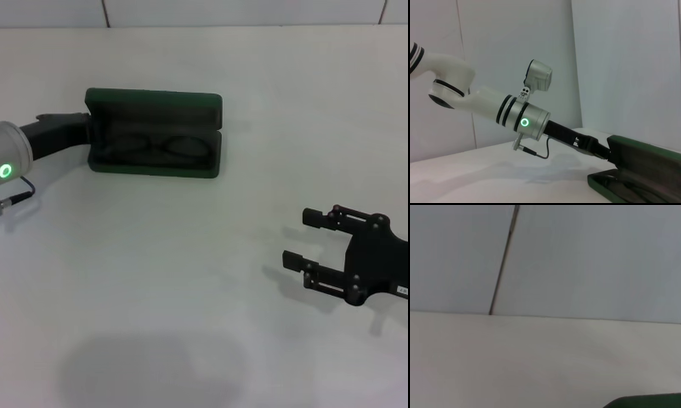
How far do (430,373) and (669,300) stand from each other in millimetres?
381

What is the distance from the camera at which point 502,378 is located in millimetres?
238

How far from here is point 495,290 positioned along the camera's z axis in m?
0.31

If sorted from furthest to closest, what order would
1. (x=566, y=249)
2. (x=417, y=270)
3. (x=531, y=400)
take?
(x=566, y=249), (x=417, y=270), (x=531, y=400)

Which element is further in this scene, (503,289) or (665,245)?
(665,245)

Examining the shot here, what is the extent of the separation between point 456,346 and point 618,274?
0.23 m

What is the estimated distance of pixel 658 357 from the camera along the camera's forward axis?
35.6cm

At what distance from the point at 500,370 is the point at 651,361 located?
0.675 ft

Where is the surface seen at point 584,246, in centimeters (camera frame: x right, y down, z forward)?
(5.0, -7.4, 31.1)

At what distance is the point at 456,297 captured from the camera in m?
0.30

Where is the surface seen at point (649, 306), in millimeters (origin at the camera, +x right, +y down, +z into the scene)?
(175, -1, 424)

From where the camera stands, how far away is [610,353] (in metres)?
0.33

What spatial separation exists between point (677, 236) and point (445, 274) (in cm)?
30.9

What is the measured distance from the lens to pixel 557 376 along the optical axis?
26.2 cm

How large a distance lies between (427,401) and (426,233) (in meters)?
0.16

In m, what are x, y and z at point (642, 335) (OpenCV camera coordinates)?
(0.152, 0.042, 0.394)

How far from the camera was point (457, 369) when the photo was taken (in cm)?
23.1

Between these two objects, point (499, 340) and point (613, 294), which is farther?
point (613, 294)

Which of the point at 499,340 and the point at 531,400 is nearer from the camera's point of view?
the point at 531,400

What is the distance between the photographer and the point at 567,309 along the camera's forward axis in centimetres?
35.6

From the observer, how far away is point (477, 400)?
8.25 inches

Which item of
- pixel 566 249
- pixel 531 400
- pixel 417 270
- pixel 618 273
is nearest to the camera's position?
pixel 531 400

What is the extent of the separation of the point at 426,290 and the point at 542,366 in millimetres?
150
